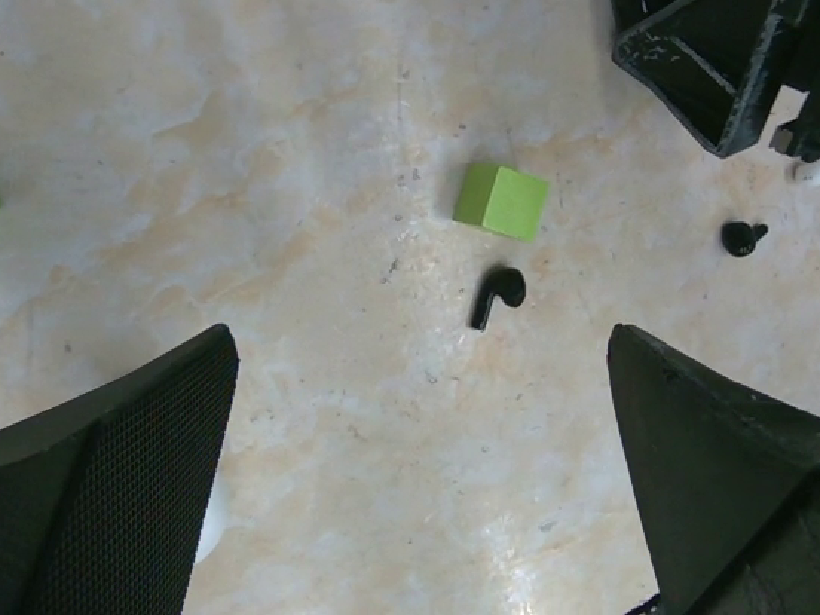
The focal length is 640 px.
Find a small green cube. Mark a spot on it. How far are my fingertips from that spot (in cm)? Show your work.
Where the fingertips would meet: at (422, 342), depth ~ 14.9 cm
Small green cube: at (501, 202), depth ~ 25.2 cm
Forward = object depth - fingertip depth = 25.2 - 14.9 = 10.3 cm
Right of the fingertips ~ 3.1 cm
Down from the fingertips ~ -4.1 cm
Total distance = sqrt(forward**2 + right**2 + down**2) = sqrt(10.3**2 + 3.1**2 + (-4.1)**2) = 11.5 cm
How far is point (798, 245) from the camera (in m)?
0.359
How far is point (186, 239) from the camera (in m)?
0.232
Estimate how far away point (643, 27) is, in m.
0.262
